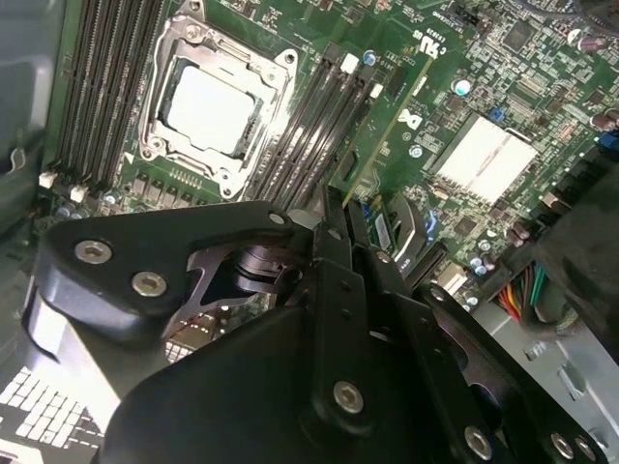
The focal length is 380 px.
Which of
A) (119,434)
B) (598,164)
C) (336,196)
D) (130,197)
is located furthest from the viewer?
(130,197)

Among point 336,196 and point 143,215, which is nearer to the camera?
point 143,215

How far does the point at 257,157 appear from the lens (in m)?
0.241

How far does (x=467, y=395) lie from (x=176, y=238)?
7.1 centimetres

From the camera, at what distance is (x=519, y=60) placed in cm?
20.7

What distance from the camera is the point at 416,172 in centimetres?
24.4

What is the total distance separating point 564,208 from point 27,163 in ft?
1.113

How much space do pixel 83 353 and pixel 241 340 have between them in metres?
0.028

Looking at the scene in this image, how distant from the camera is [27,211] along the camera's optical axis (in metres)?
0.264

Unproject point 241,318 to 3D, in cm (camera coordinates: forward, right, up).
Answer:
(31.1, -5.4, -7.3)

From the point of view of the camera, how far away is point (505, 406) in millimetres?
94

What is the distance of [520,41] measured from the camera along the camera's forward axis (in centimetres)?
20.3

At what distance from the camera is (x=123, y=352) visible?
7.0 cm

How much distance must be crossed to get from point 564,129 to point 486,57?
0.067m

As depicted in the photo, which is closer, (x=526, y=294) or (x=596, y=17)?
(x=596, y=17)

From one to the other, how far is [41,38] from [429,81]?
21.2 cm

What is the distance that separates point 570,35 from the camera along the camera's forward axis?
200 millimetres

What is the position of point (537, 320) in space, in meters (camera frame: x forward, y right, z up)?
(0.229, 0.138, -0.055)

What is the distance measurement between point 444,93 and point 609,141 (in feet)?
0.334

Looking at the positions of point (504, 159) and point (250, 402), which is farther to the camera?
point (504, 159)

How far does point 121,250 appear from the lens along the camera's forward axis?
77mm

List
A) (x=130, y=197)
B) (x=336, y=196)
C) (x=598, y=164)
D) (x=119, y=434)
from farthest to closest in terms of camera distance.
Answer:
(x=130, y=197), (x=598, y=164), (x=336, y=196), (x=119, y=434)

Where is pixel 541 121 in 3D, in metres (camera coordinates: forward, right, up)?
(0.222, 0.136, 0.063)
